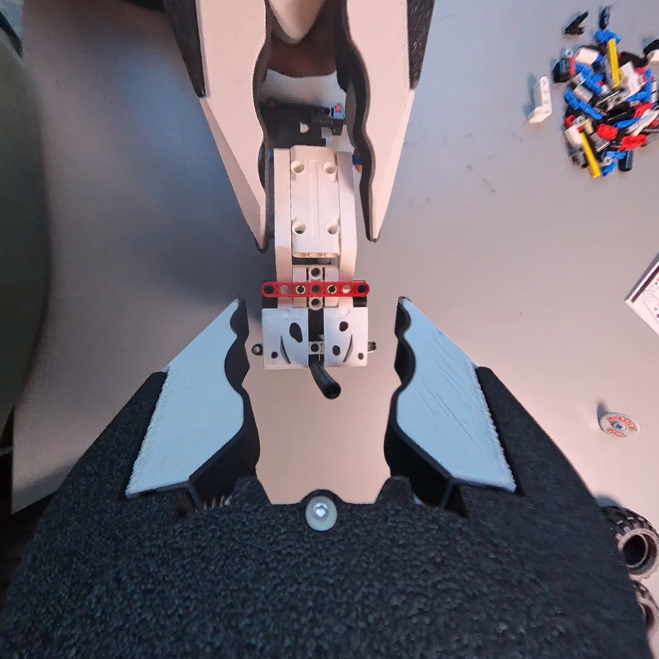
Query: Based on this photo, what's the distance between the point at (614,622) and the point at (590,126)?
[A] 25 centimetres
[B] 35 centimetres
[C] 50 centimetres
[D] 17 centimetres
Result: [B]
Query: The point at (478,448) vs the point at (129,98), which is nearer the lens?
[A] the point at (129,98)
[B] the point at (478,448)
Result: [B]
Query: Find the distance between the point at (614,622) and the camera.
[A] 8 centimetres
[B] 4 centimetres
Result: [B]
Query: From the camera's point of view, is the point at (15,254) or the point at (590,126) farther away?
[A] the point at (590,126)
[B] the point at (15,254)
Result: [A]
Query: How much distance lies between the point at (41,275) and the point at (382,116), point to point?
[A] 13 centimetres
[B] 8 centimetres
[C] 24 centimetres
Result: [C]
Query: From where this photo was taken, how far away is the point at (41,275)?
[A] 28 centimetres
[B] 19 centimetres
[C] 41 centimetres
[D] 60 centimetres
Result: [B]
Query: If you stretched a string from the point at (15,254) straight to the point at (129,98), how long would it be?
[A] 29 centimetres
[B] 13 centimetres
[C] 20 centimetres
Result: [B]
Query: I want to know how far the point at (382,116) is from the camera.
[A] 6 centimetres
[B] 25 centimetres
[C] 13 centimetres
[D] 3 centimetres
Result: [C]
